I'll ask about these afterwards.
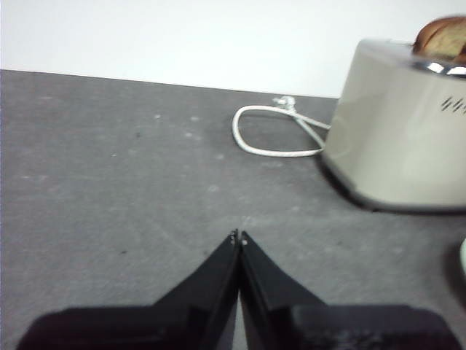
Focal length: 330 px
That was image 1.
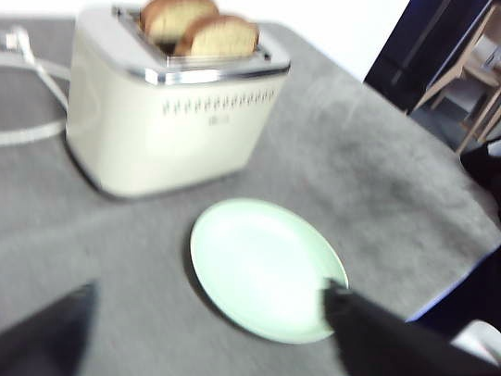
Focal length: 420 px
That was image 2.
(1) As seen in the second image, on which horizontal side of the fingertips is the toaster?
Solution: Left.
